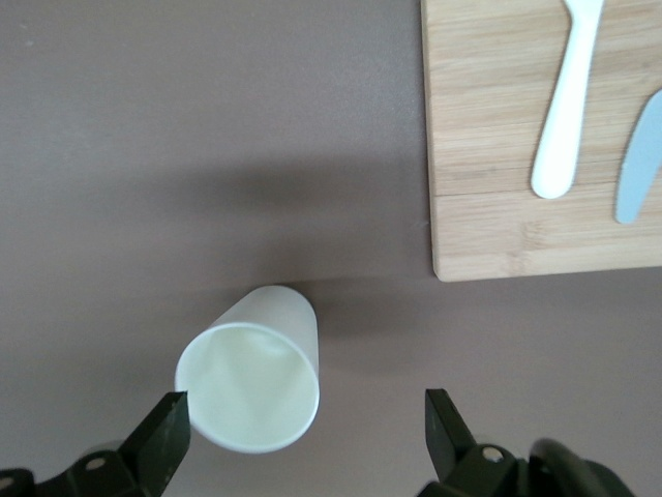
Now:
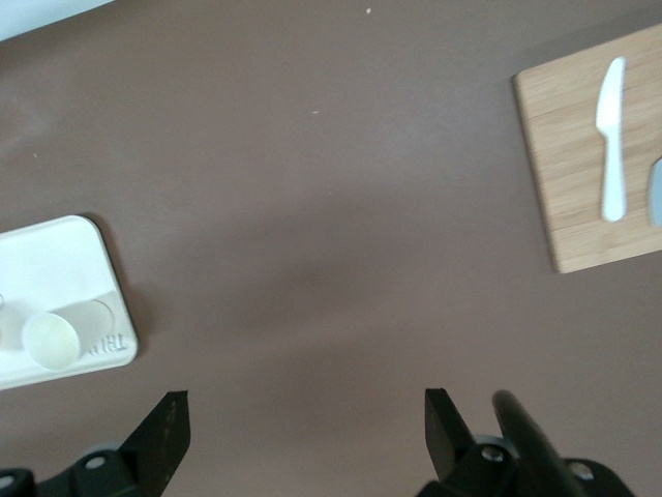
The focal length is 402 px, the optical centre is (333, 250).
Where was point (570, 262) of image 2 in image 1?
[455, 263]
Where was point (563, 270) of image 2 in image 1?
[442, 276]
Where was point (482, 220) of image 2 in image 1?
[314, 153]
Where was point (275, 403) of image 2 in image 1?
out of view
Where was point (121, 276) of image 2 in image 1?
out of view
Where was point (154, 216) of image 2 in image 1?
out of view
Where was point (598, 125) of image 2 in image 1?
out of view
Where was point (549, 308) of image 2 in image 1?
[411, 336]
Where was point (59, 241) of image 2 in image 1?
out of view
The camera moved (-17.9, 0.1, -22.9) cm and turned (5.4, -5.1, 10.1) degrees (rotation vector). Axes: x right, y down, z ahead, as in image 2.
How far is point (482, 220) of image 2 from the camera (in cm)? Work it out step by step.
In image 1: (314, 153)
Lens distortion: small
With the camera's turn undone = (314, 153) rotated by (-5.4, 5.1, -10.1) degrees = (337, 194)
Parallax in x = 337 − 482 = -145 px
Pixels from centre = 337 − 333 = 4 px
Depth = (focal length × move right − pixels from centre × move ahead) ÷ parallax = (402 × (-17.9) − 4 × (-22.9)) ÷ (-145) = (-7195.8 − (-91.6)) ÷ (-145) = -7104.2 ÷ (-145) = 49.0 cm
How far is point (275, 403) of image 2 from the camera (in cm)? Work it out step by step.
In image 1: out of view, so can't triangulate
Estimated depth ≈ 56.4 cm
